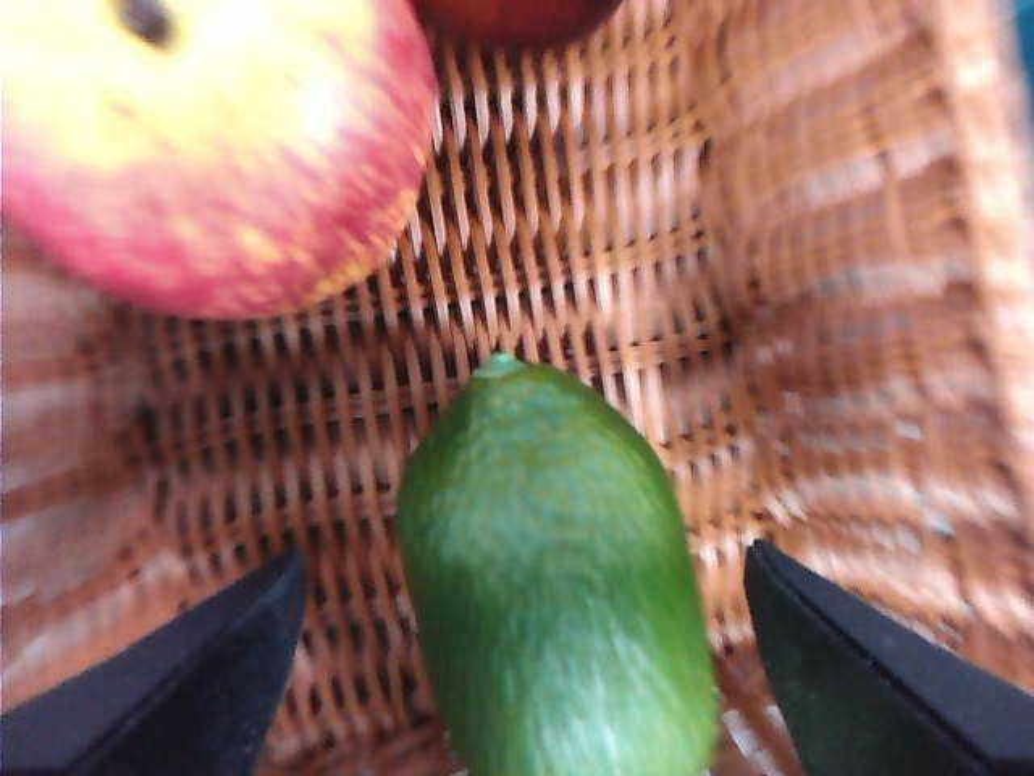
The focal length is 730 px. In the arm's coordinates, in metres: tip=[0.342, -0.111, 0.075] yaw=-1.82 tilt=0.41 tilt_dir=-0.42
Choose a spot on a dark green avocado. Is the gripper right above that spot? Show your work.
Dark green avocado: pixel (558, 582)
Going straight down, the gripper lands at: (535, 565)
Gap right in the image ≈ 0.003 m
Gap up in the image ≈ 0.000 m
Image right, in the arm's axes = (cos(yaw), sin(yaw)) = (cos(-1.82), sin(-1.82)) = (-0.247, -0.969)
Image up, in the arm's axes = (-sin(yaw), cos(yaw)) = (0.969, -0.247)
Move = gap right × image right + gap up × image up = 0.003 × (-0.247, -0.969) + 0.000 × (0.969, -0.247) = (-0.001, -0.003) m
Goal = tip + move = (0.342, -0.111) + (-0.001, -0.003) = (0.341, -0.114) m
Distance to move = √((-0.001)² + (-0.003)²) = 0.003 m
Lined up (within 0.02 m)? 0.003 < 0.02, so yes
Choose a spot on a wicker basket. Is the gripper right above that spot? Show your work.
Wicker basket: pixel (679, 275)
Going straight down, the gripper lands at: (535, 565)
Gap right in the image ≈ 0.037 m
Gap up in the image ≈ 0.058 m
Image right, in the arm's axes = (cos(yaw), sin(yaw)) = (cos(-1.82), sin(-1.82)) = (-0.247, -0.969)
Image up, in the arm's axes = (-sin(yaw), cos(yaw)) = (0.969, -0.247)
Move = gap right × image right + gap up × image up = 0.037 × (-0.247, -0.969) + 0.058 × (0.969, -0.247) = (0.047, -0.050) m
Goal = tip + move = (0.342, -0.111) + (0.047, -0.050) = (0.389, -0.161) m
Distance to move = √(0.047² + (-0.050)²) = 0.069 m
Lined up (within 0.02 m)? 0.069 ≥ 0.02, so no
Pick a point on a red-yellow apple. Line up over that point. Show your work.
Red-yellow apple: pixel (210, 146)
Going straight down, the gripper lands at: (535, 565)
Gap right in the image ≈ -0.044 m
Gap up in the image ≈ 0.061 m
Image right, in the arm's axes = (cos(yaw), sin(yaw)) = (cos(-1.82), sin(-1.82)) = (-0.247, -0.969)
Image up, in the arm's axes = (-sin(yaw), cos(yaw)) = (0.969, -0.247)
Move = gap right × image right + gap up × image up = -0.044 × (-0.247, -0.969) + 0.061 × (0.969, -0.247) = (0.070, 0.028) m
Goal = tip + move = (0.342, -0.111) + (0.070, 0.028) = (0.412, -0.083) m
Distance to move = √(0.070² + 0.028²) = 0.075 m
Already lined up (within 0.02 m)? 0.075 ≥ 0.02, so no
